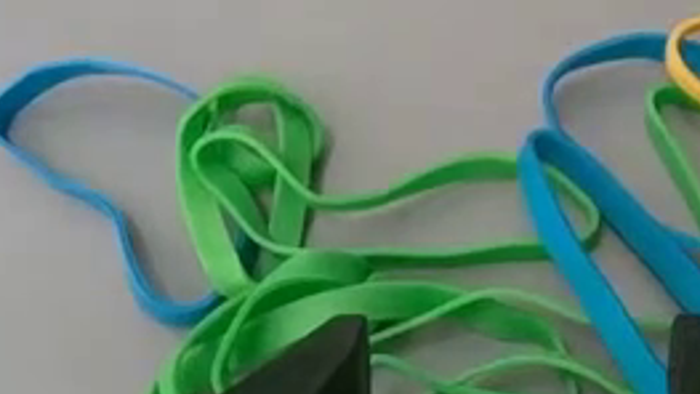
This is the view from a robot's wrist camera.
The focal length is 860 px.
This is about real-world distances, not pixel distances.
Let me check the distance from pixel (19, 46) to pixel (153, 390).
Approx. 9.5 centimeters
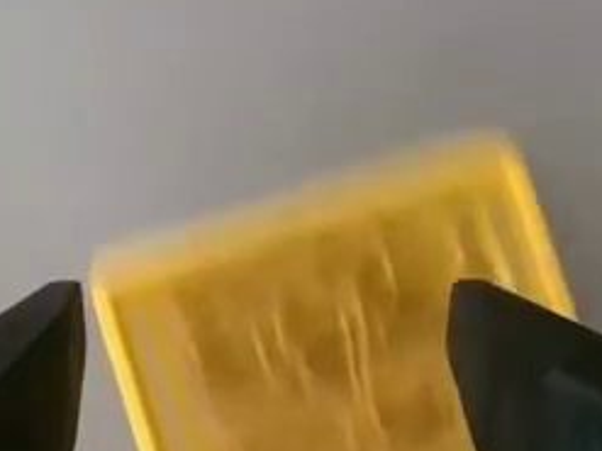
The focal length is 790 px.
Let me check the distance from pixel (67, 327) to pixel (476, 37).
Approx. 19.7 centimeters
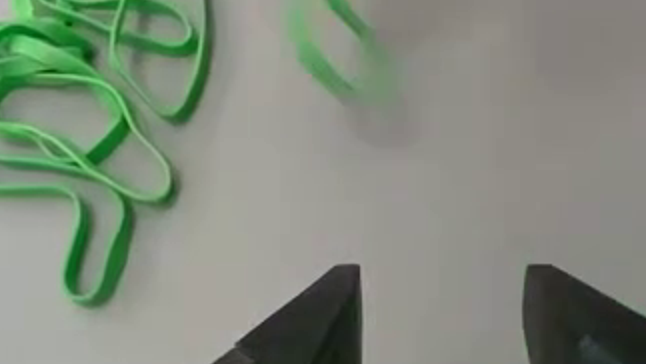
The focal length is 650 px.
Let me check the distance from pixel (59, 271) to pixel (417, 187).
Approx. 10.7 centimeters
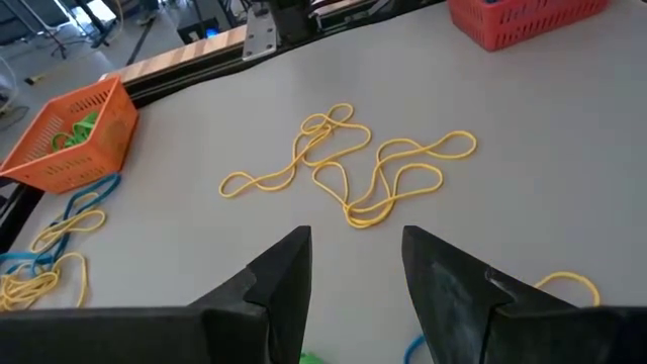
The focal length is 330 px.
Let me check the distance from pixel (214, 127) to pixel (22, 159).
Approx. 22.6 centimeters
